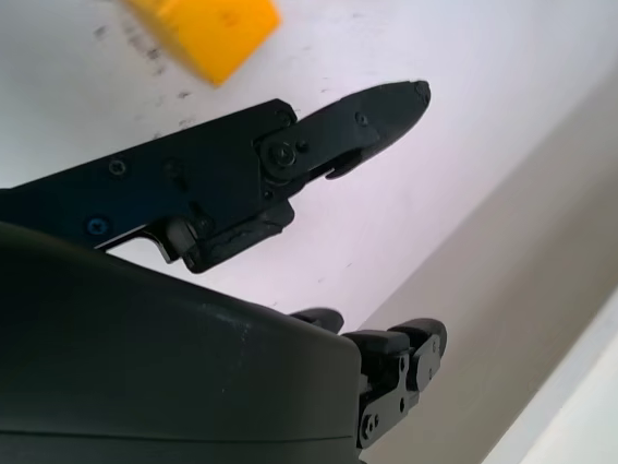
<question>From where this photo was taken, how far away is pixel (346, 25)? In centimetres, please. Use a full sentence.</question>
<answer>Seen from the camera, pixel (346, 25) lies at a depth of 30.6 cm.</answer>
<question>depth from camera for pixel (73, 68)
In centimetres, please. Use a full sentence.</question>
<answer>In camera coordinates, pixel (73, 68) has a depth of 21.3 cm.</answer>
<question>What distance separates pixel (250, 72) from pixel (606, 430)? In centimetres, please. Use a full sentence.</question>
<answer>Measured in 3D, the distance from pixel (250, 72) to pixel (606, 430) is 74.4 cm.</answer>
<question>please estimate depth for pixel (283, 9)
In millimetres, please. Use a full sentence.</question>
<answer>In camera coordinates, pixel (283, 9) has a depth of 267 mm.</answer>
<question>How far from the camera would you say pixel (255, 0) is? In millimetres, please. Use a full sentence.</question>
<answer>From the lens, pixel (255, 0) is about 203 mm away.</answer>
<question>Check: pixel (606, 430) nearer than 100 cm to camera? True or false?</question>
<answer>true</answer>
